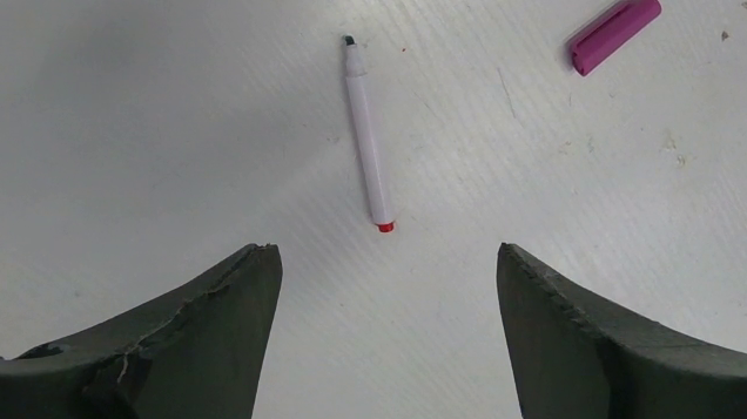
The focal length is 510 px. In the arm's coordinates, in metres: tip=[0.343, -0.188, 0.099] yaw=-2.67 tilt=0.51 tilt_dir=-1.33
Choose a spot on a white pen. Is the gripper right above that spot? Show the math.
White pen: pixel (377, 190)
Going straight down, the gripper lands at: (363, 158)
Error right in the picture ≈ 0.007 m
Error up in the picture ≈ -0.016 m
Picture right, in the arm's axes = (cos(yaw), sin(yaw)) = (cos(-2.67), sin(-2.67)) = (-0.891, -0.454)
Picture up, in the arm's axes = (-sin(yaw), cos(yaw)) = (0.454, -0.891)
Move = error right * picture right + error up * picture up = 0.007 * (-0.891, -0.454) + (-0.016) * (0.454, -0.891) = (-0.014, 0.011) m
Goal = tip + move = (0.343, -0.188) + (-0.014, 0.011) = (0.329, -0.177) m
Distance to move = sqrt((-0.014)^2 + 0.011^2) = 0.018 m
Lined up (within 0.02 m)? 0.018 < 0.02, so yes
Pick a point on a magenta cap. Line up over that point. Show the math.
Magenta cap: pixel (637, 11)
Going straight down, the gripper lands at: (363, 158)
Error right in the picture ≈ 0.116 m
Error up in the picture ≈ 0.061 m
Picture right, in the arm's axes = (cos(yaw), sin(yaw)) = (cos(-2.67), sin(-2.67)) = (-0.891, -0.454)
Picture up, in the arm's axes = (-sin(yaw), cos(yaw)) = (0.454, -0.891)
Move = error right * picture right + error up * picture up = 0.116 * (-0.891, -0.454) + 0.061 * (0.454, -0.891) = (-0.076, -0.107) m
Goal = tip + move = (0.343, -0.188) + (-0.076, -0.107) = (0.267, -0.295) m
Distance to move = sqrt((-0.076)^2 + (-0.107)^2) = 0.131 m
Lined up before the move (within 0.02 m)? 0.131 >= 0.02, so no
